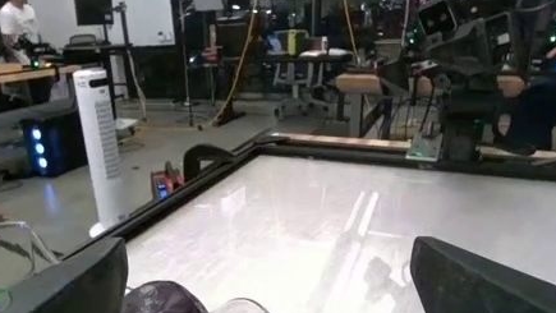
<question>distance point (338,202) and point (432,119)
Report lengths in cm. Number only.</question>
<answer>41.0</answer>
<question>distance point (22,116) and point (8,188)
Report lengths in cm. Number only.</question>
<answer>59.5</answer>
<question>distance point (164,219) and point (242,81)
Report lengths in cm. Number only.</question>
<answer>459.0</answer>
<question>Where along the depth axis is point (22,116), counting from the camera (cm)? Number only.</question>
<answer>313.5</answer>
<question>Is point (338,202) less than 100 centimeters away from where the picture was taken?</question>
<answer>yes</answer>
<question>How much farther from the viewer is point (242,81) than point (432,119) (cm)? Number only.</question>
<answer>411.3</answer>
<question>How far does the camera sit from point (8,188) (cm)? Number only.</question>
<answer>294.5</answer>
